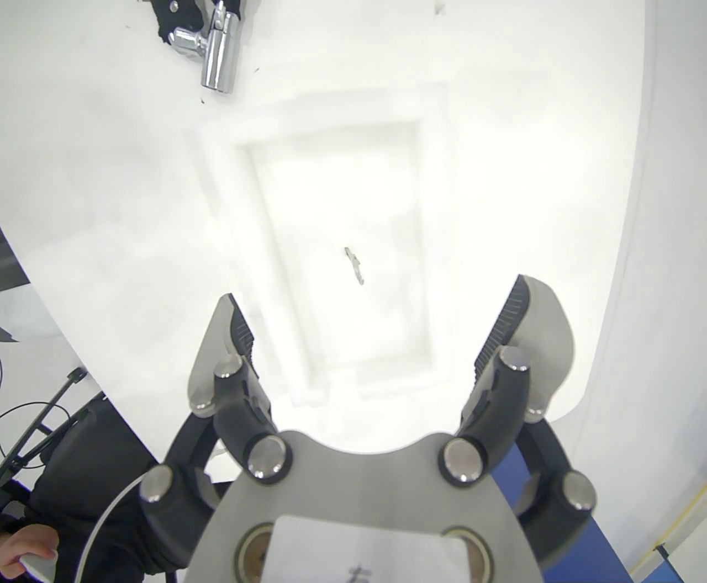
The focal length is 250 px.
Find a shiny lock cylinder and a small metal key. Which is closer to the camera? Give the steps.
Shiny lock cylinder: at (217, 56), depth: about 18.1 cm
Small metal key: at (355, 266), depth: about 26.7 cm
Comparison: 18.1 < 26.7
Closer to the camera: shiny lock cylinder
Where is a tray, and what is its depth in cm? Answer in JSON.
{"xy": [220, 164], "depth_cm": 21.6}
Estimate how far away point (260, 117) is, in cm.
20.4
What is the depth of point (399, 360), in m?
0.329
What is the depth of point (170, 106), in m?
0.194
